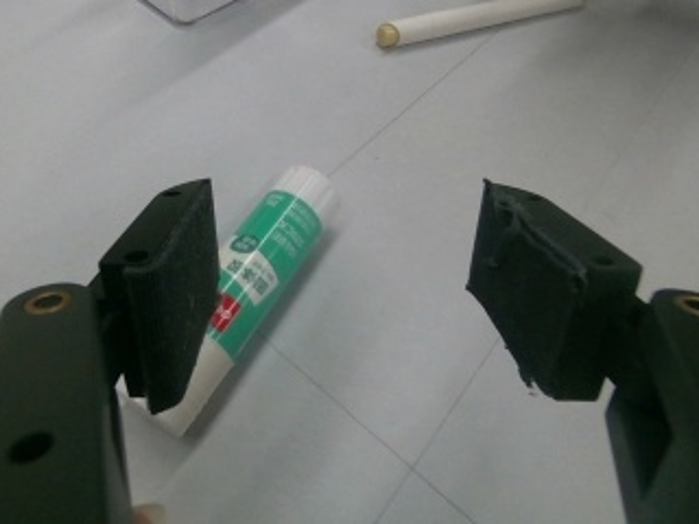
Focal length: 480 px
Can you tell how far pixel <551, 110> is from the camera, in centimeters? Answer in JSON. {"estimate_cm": 24.9}
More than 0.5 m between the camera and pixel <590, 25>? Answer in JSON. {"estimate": false}
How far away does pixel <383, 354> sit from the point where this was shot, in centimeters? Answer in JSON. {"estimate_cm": 16.5}
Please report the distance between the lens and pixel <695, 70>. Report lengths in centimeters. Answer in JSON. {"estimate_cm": 28.9}
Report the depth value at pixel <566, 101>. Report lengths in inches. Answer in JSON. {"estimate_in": 10.0}
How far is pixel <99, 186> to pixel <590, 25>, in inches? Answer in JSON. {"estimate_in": 11.6}
